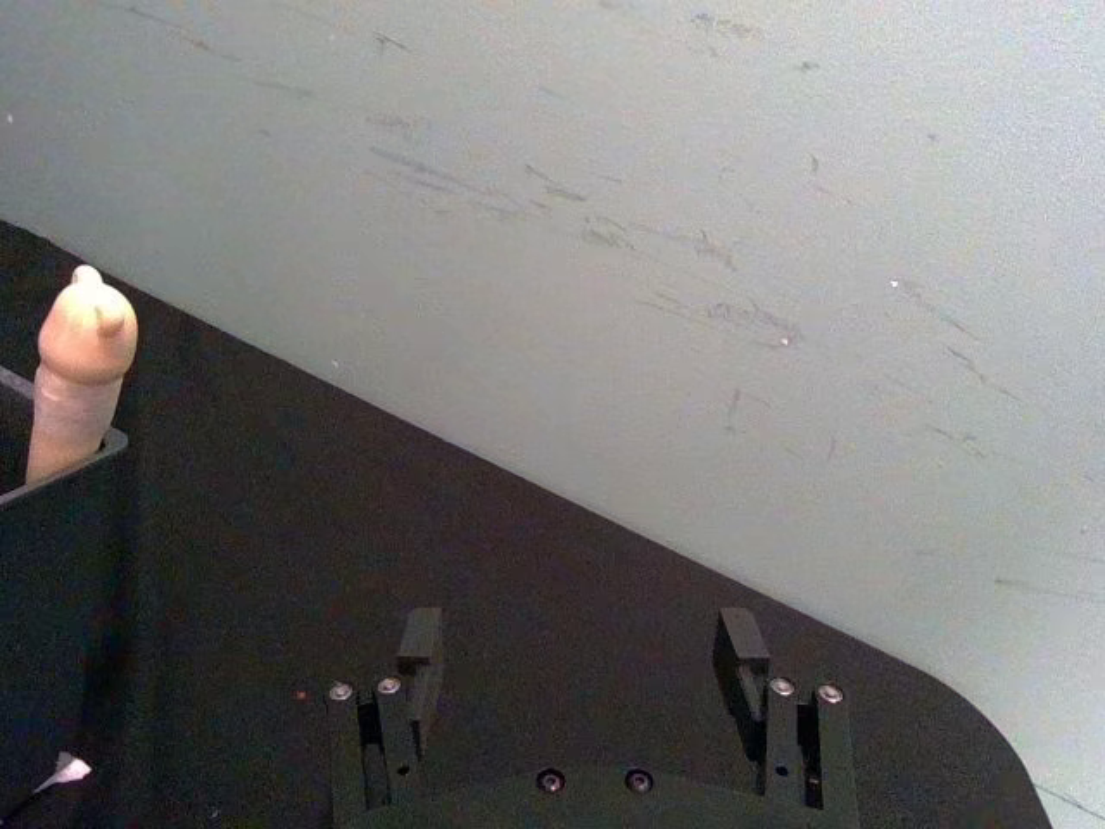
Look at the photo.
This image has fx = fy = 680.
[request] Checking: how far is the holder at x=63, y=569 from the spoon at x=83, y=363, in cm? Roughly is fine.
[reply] 6 cm
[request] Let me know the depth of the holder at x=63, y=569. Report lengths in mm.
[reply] 163 mm
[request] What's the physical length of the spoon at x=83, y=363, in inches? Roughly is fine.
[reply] 2 in
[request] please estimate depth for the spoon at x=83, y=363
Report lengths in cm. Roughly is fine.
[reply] 14 cm
